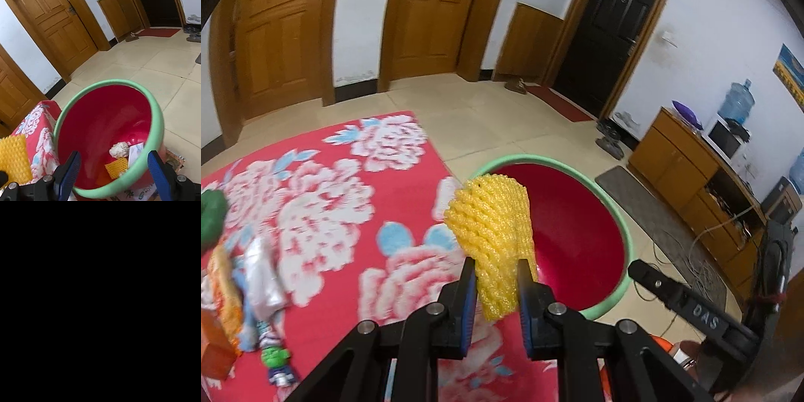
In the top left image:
The breadth of the crumpled white tissue near (119, 150) is about 0.072 meters.
The estimated depth of the crumpled white tissue near (119, 150) from the camera is 0.419 meters.
